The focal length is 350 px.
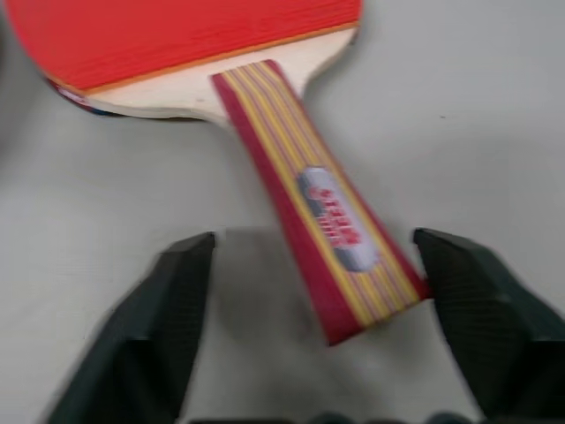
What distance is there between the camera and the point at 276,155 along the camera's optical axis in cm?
11.1

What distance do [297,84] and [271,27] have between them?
0.091 ft

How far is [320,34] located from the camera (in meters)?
0.146

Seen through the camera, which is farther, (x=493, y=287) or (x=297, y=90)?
(x=297, y=90)

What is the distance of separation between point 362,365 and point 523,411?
1.82 inches

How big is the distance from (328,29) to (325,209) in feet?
0.291

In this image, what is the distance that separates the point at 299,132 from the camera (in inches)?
4.59

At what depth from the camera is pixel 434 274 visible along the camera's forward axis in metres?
0.090

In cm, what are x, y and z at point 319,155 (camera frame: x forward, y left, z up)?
(11.3, -1.3, 1.8)

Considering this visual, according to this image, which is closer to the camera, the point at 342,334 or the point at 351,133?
the point at 342,334

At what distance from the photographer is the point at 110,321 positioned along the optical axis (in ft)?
0.207

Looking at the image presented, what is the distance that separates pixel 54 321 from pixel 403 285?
0.339 ft

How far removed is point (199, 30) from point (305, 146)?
0.068m

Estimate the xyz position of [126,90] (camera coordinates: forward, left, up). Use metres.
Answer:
(0.128, 0.056, 0.045)

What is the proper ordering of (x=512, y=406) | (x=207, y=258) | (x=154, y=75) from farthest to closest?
(x=154, y=75) > (x=207, y=258) > (x=512, y=406)

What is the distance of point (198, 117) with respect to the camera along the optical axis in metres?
0.131

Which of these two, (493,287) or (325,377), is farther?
(325,377)

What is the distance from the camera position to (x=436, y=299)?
0.089 meters

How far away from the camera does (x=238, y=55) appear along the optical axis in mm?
140

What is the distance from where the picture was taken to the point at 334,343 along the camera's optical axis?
3.49 inches

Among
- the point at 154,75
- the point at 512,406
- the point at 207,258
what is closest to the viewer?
the point at 512,406

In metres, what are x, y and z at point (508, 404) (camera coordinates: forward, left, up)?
(0.068, -0.046, -0.038)

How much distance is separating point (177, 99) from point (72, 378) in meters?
0.100
